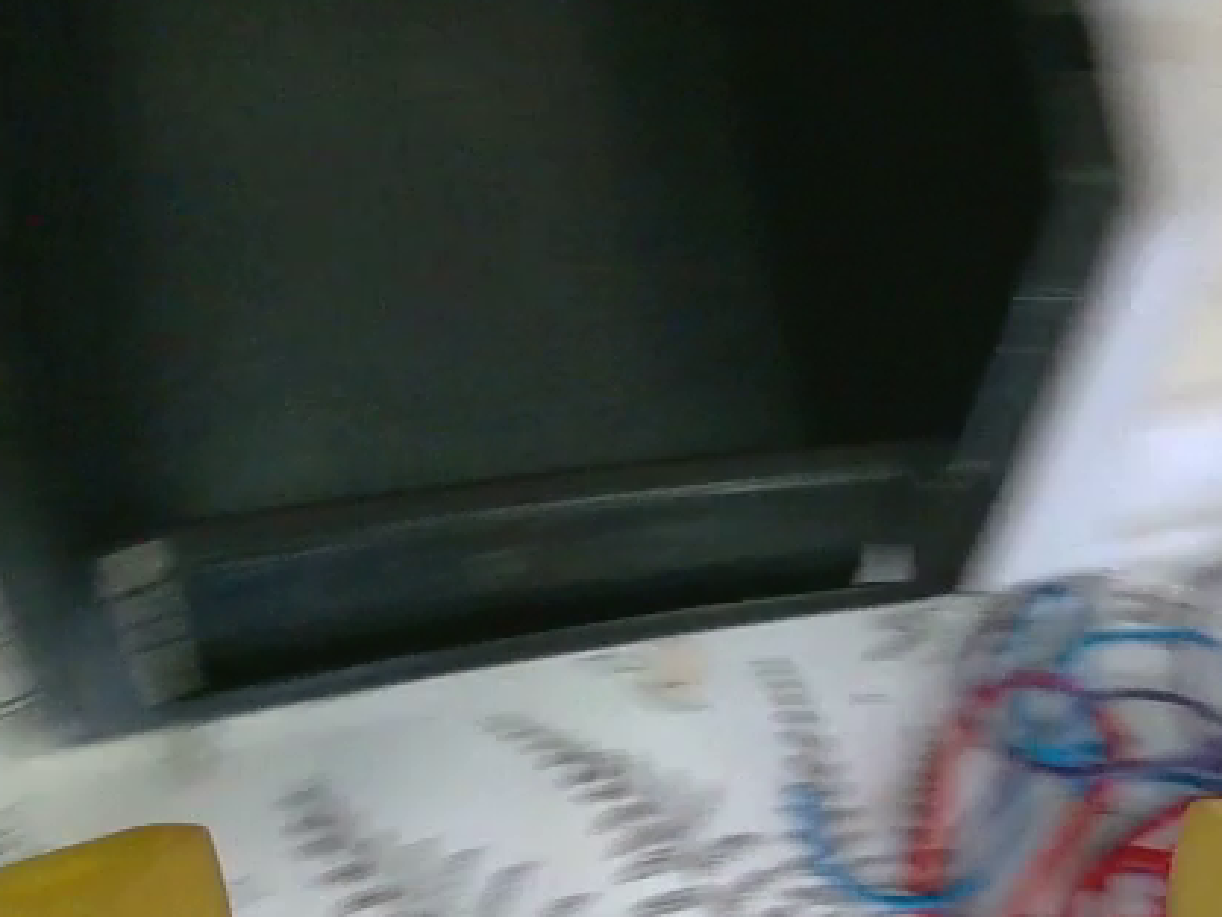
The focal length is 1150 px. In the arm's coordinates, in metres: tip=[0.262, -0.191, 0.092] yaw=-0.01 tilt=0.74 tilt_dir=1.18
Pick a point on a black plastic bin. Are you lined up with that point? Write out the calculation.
Black plastic bin: at (494, 201)
Where the gripper would land if lowered vertically: (521, 806)
Error right in the picture: about -0.006 m
Error up in the picture: about 0.092 m
Picture right, in the arm's axes = (cos(yaw), sin(yaw)) = (cos(-0.01), sin(-0.01)) = (1.000, -0.010)
Picture up, in the arm's axes = (-sin(yaw), cos(yaw)) = (0.010, 1.000)
Move = error right * picture right + error up * picture up = -0.006 * (1.000, -0.010) + 0.092 * (0.010, 1.000) = (-0.005, 0.092) m
Target = tip + move = (0.262, -0.191) + (-0.005, 0.092) = (0.257, -0.099) m
Length of the move = sqrt((-0.005)^2 + 0.092^2) = 0.092 m
Lined up (within 0.02 m)? 0.092 >= 0.02, so no
